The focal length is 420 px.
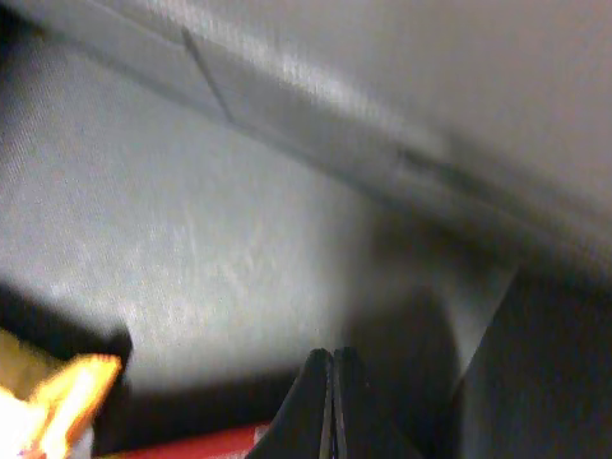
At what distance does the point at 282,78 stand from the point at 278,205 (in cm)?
8.2

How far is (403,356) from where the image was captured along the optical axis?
15.4 centimetres

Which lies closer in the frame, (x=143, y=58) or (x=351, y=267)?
(x=143, y=58)

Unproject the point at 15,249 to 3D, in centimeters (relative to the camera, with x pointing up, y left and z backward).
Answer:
(-0.7, 9.8, -14.4)

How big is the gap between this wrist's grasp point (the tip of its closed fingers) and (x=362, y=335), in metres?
0.06

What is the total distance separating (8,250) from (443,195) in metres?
0.14

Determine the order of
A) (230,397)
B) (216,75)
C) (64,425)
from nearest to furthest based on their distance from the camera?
(216,75)
(64,425)
(230,397)

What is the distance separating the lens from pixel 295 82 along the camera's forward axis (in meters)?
0.07

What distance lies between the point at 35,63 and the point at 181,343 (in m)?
0.11

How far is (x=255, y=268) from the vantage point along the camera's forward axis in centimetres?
14.9

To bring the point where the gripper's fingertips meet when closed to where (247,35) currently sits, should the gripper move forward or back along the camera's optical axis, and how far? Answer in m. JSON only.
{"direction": "back", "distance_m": 0.029}

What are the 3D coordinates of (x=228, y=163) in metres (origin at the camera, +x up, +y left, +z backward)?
(0.023, 0.027, -0.147)

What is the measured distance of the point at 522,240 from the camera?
0.10 m

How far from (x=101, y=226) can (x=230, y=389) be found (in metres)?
0.07

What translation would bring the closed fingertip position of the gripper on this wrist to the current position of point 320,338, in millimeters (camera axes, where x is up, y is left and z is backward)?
(-6, -1, -57)

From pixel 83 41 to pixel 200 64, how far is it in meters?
0.07

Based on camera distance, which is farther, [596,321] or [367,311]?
[367,311]

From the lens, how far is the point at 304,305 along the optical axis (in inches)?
5.95

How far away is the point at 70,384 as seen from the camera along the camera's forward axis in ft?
0.43

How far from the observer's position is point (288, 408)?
0.07 m

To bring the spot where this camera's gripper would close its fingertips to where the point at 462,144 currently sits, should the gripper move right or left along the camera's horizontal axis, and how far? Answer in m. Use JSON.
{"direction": "right", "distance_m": 0.022}

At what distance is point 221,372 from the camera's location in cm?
15.1

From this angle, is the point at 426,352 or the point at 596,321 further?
the point at 426,352

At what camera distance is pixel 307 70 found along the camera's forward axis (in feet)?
0.22

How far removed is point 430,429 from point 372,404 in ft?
0.36

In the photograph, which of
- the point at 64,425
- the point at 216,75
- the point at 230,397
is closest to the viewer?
the point at 216,75

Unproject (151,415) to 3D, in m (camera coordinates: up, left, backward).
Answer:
(-0.066, 0.055, -0.150)
